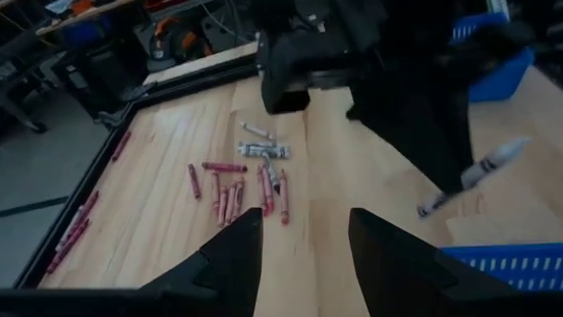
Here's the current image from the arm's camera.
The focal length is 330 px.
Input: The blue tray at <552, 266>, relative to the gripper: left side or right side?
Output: I'm going with right.
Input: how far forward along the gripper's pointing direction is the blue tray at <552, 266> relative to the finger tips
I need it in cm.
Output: About 10.7 centimetres.
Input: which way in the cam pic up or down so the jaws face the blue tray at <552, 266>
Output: Nudge it down.
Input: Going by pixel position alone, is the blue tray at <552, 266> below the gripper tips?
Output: Yes.
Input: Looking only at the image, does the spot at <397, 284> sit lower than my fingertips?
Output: Yes.
